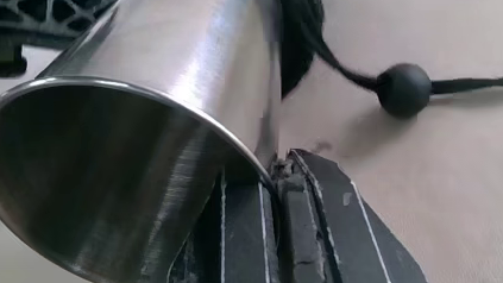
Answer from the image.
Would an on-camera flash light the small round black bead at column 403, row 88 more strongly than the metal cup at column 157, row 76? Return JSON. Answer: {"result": "no"}
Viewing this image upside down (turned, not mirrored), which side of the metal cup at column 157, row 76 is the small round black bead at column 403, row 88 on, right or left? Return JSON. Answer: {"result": "left"}
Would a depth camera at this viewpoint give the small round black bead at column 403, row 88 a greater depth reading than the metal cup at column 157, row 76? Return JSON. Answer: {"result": "yes"}
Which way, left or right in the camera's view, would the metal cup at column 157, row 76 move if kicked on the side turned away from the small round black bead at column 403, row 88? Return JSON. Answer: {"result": "right"}
